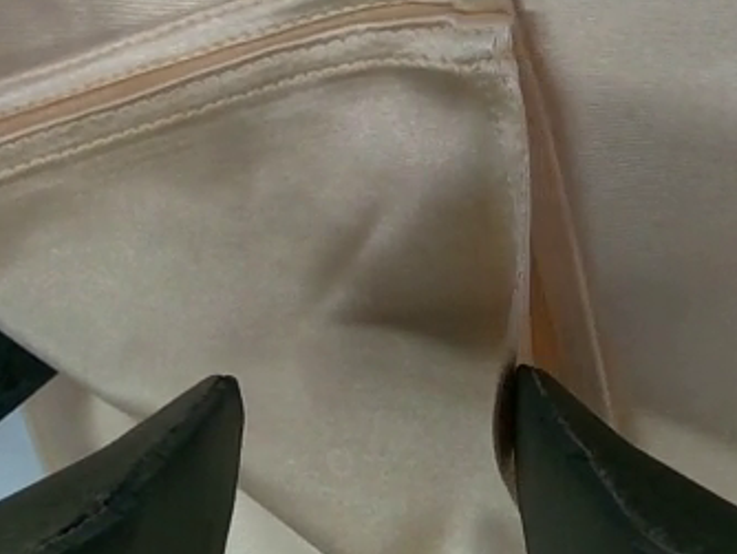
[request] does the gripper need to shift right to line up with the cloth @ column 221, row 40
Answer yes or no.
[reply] No.
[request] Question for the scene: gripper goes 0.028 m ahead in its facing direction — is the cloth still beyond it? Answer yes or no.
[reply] Yes.
